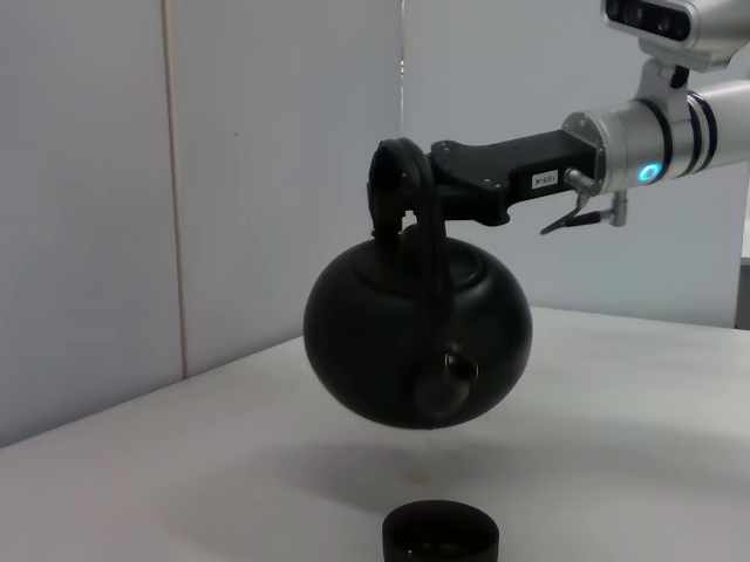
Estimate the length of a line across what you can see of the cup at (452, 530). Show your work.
Physical size ≈ 5.1 cm
Endpoints: (382, 530), (498, 530)
Size in the image = 498 - 382 = 116 px
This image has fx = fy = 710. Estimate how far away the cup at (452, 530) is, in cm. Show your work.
Distance = focal length × physical size / size in the image = 710 × 5.1 / 116 = 31.2 cm
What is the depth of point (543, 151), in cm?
41.1
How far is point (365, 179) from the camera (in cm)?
84.4
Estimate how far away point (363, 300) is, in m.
0.362
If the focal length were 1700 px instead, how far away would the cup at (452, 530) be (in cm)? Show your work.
Distance = focal length × physical size / size in the image = 1700 × 5.1 / 116 = 74.7 cm
